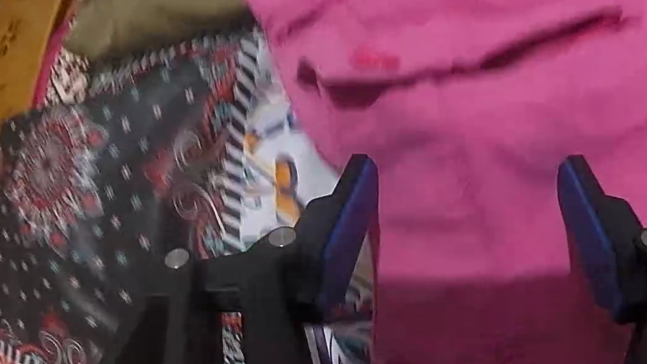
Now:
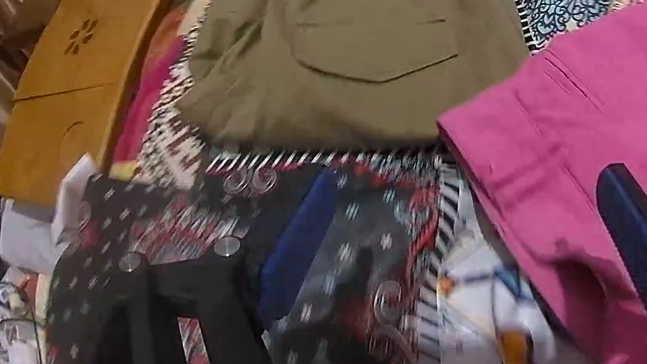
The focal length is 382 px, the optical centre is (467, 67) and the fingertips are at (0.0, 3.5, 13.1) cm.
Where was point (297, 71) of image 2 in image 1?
out of view
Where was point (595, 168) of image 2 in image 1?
out of view
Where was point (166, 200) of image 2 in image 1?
[46, 109]
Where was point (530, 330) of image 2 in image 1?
[293, 157]
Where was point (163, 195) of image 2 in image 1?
[45, 107]
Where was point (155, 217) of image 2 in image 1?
[36, 127]
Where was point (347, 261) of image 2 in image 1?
[157, 120]
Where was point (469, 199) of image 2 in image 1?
[267, 52]
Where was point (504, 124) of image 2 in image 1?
out of view
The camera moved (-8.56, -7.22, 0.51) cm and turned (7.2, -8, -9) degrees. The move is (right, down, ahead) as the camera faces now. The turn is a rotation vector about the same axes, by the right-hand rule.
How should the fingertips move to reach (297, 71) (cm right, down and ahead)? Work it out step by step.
Same point in image 1: out of view, so can't triangulate
Estimated depth ≈ 23.2 cm
Right of the camera ≈ -11.1 cm
Down from the camera ≈ 0.2 cm
From the fingertips = (right, down, depth) - fingertips = (-11.1, 0.2, 23.2) - (0.0, 3.5, 13.1) = (-11.1, -3.3, 10.1) cm
Is that point where the fingertips would close? no
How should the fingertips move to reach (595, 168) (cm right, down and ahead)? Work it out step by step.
Same point in image 1: out of view, so can't triangulate
Estimated depth ≈ 18.6 cm
Right of the camera ≈ 6.7 cm
Down from the camera ≈ 5.3 cm
From the fingertips = (right, down, depth) - fingertips = (6.7, 5.3, 18.6) - (0.0, 3.5, 13.1) = (6.7, 1.8, 5.5) cm
Is that point where the fingertips would close? no
